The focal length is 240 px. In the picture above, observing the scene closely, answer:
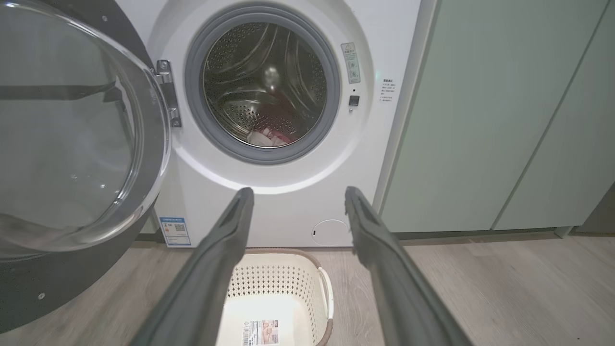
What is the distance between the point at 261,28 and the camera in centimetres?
45.9

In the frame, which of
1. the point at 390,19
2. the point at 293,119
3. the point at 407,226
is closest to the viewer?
the point at 390,19

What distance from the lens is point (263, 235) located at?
27.50 inches

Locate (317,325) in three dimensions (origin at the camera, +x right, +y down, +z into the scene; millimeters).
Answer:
(25, 329, 479)

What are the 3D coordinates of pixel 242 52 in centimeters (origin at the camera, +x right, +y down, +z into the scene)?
(-13.1, -23.5, 48.2)

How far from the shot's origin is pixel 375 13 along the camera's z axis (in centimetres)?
43.7

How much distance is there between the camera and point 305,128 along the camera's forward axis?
56.7cm

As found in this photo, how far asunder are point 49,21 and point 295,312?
2.179 ft

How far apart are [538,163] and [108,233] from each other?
99.8 centimetres

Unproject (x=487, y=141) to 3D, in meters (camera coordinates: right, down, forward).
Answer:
(0.475, -0.065, 0.601)

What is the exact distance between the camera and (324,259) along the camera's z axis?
0.728m

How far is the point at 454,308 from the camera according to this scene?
606 mm

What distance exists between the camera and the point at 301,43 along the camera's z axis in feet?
1.548

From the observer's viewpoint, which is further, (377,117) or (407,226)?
(407,226)

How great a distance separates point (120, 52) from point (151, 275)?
2.033 feet

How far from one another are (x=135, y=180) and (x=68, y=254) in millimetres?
131

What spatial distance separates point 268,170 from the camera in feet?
2.005

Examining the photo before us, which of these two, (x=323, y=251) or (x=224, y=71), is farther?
(x=323, y=251)

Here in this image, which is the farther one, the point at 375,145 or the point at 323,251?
the point at 323,251

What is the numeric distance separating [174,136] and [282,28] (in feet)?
1.120

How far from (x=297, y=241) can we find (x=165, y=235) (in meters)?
0.388

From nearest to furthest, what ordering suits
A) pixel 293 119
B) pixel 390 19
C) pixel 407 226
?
pixel 390 19 < pixel 293 119 < pixel 407 226

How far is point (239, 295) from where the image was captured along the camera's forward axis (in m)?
0.587
